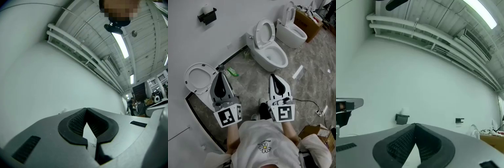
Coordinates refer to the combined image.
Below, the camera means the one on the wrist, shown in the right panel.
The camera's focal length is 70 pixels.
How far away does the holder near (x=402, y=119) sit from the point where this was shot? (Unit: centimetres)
~77 centimetres.

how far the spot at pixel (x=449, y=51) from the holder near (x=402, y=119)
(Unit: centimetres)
~180 centimetres.

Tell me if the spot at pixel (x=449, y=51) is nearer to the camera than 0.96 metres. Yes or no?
No.

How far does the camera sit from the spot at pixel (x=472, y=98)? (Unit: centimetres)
~159 centimetres.

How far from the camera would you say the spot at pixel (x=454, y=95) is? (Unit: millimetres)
~1376 millimetres.

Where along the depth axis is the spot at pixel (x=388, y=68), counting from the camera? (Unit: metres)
~1.10 metres.

